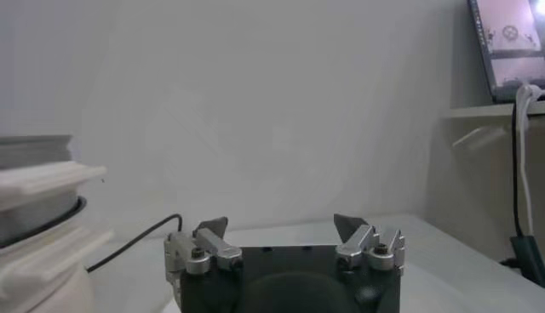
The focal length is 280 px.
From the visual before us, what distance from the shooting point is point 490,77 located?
49.9 centimetres

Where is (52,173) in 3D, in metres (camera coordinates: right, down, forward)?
(-0.165, 0.009, 0.206)

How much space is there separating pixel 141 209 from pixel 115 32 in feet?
1.11

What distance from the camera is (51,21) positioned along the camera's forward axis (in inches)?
19.51

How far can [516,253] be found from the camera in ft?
1.29

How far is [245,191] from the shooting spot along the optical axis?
1.881 ft

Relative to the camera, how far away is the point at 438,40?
558mm

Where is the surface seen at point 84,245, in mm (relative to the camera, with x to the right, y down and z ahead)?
(-157, 69, 229)

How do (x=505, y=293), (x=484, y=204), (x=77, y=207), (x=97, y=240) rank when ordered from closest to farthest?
(x=97, y=240) → (x=77, y=207) → (x=505, y=293) → (x=484, y=204)

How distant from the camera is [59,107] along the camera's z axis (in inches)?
20.43

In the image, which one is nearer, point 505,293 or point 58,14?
point 505,293

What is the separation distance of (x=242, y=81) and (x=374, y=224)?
383 millimetres

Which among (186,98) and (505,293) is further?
(186,98)

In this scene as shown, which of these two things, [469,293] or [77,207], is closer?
[77,207]

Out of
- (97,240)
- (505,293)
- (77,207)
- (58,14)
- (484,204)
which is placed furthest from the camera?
(484,204)

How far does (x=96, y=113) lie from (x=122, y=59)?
113mm

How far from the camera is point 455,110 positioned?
1.737 feet

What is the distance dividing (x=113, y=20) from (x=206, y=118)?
23.9 cm

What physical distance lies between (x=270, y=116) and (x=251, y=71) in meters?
0.09

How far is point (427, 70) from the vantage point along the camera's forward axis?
22.23 inches

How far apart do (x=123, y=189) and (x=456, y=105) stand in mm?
701

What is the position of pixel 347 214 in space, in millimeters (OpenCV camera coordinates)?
(154, 113, 597)

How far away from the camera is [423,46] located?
55.7 centimetres
